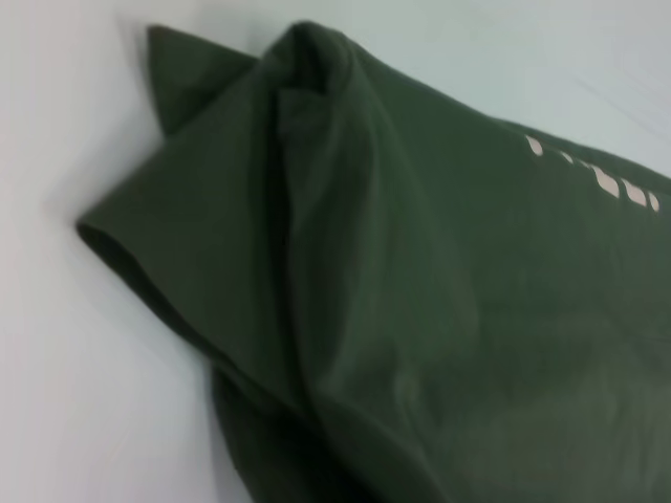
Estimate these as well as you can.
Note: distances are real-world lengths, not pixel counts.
**Question:** Between the spot at pixel (481, 63) and the spot at pixel (361, 282), how far is it? Tell me briefly.
**Answer:** Straight line: 22.1 centimetres.

**Question:** How far does the spot at pixel (361, 282) lie from the point of view of this shot? Answer in a sentence.
**Answer:** I'd say 22.6 centimetres.

**Question:** From the camera's viewpoint, is the spot at pixel (371, 187) closer in than the spot at pixel (489, 89)? Answer yes or no.
**Answer:** yes

**Question:** How far does the camera sit from the spot at pixel (481, 63)? Tell me briefly.
**Answer:** Depth: 38.9 centimetres.

